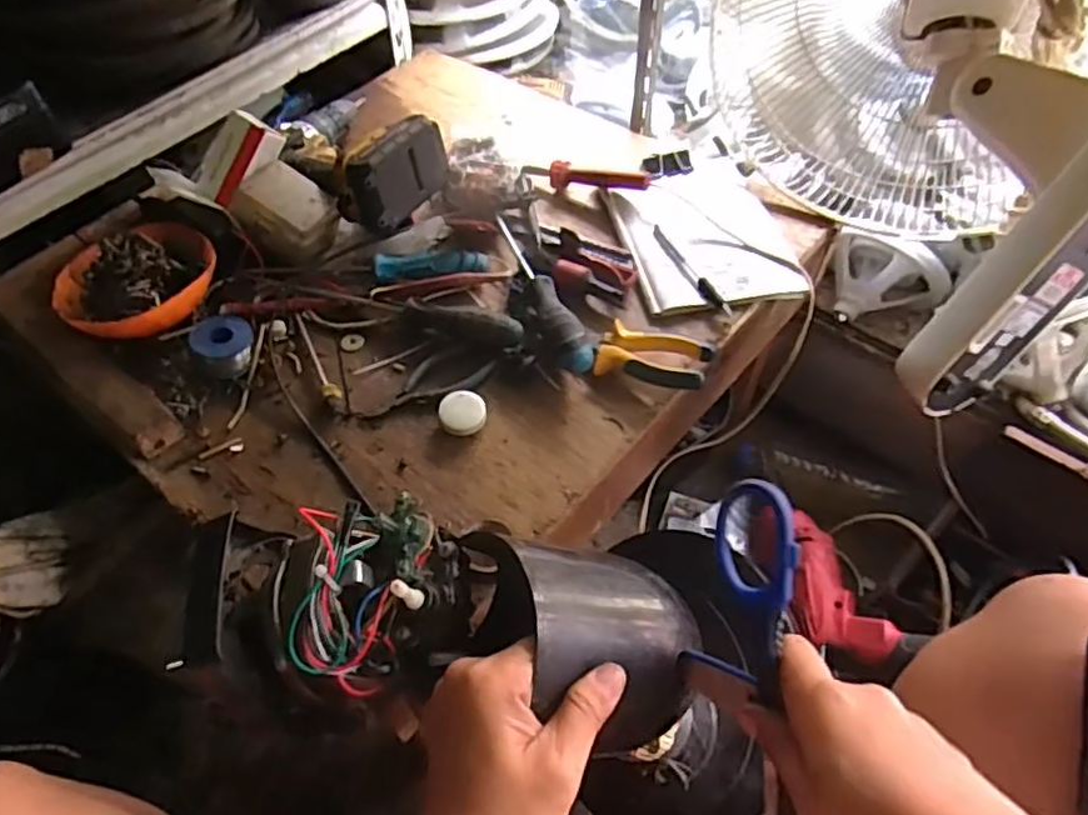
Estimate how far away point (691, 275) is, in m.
0.695
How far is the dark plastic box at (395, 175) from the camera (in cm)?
74.3
